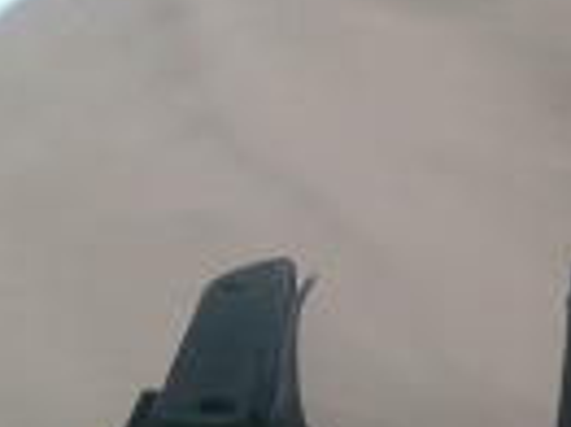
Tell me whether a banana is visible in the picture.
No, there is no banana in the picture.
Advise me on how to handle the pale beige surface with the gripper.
Approach it slowly and touch it only lightly so the fingertips don't press hard into it or scrape it.
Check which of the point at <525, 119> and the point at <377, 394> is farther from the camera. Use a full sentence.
From the camera's viewpoint, the farther of the point at <525, 119> and the point at <377, 394> is the point at <525, 119>.
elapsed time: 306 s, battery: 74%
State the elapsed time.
306 s
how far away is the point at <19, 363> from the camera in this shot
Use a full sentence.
The point at <19, 363> appears at a camera distance of 0.191 m.
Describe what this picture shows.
A dark gripper finger points up from the bottom of a slightly blurry view, with the edge of another dark part at the right, against a plain pale beige surface with faint shadows.
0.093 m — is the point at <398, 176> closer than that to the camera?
no
